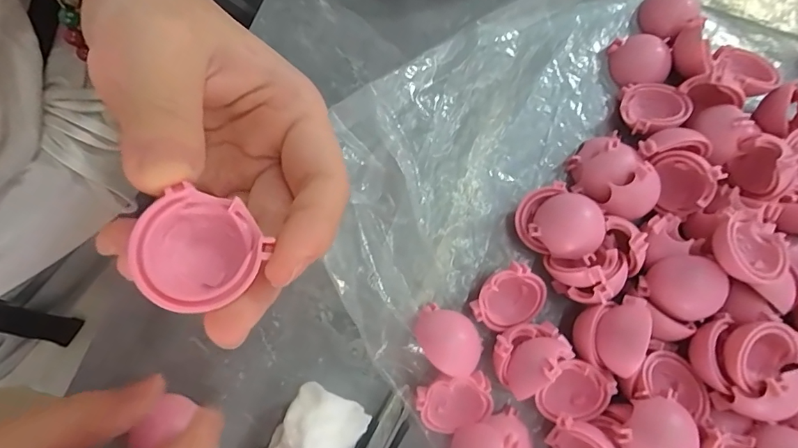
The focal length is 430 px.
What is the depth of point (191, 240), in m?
0.100
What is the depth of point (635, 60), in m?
0.210
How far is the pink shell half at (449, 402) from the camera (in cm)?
17.6
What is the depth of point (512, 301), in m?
0.175
